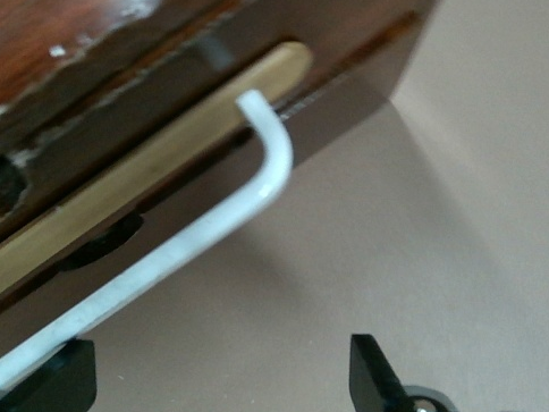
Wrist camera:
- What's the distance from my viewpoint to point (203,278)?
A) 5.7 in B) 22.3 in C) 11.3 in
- C)
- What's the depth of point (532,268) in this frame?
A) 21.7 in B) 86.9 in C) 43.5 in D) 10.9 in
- D)
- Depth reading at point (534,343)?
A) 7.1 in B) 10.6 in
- B)
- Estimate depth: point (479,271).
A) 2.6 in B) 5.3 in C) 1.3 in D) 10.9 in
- D)
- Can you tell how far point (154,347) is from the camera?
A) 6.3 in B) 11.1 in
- B)
